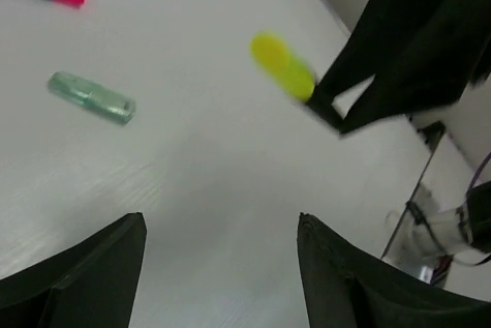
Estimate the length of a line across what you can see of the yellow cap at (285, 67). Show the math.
True size ≈ 3.8 cm
Edge pixels: (255, 37), (311, 93)
Size in the image = √((311 - 255)² + (93 - 37)²) = 79 px
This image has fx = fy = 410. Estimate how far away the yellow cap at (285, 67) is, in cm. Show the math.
Depth = focal length · true size / size in the image = 410 · 3.8 / 79 = 19.7 cm
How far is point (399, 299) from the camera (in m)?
0.07
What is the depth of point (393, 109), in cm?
25.1
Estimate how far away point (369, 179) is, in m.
0.64
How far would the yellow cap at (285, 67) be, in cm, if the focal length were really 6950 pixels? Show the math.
Depth = focal length · true size / size in the image = 6950 · 3.8 / 79 = 334.3 cm
